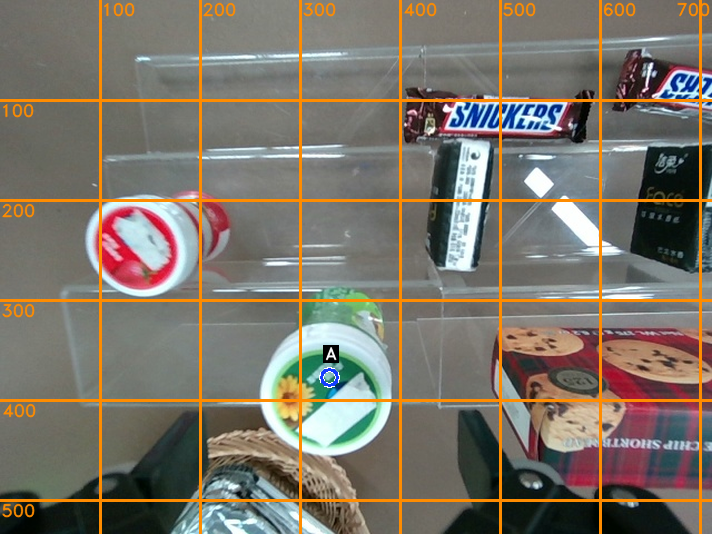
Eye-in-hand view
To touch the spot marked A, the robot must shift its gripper 0.00 m left, 0.01 m up and 0.02 m forward.
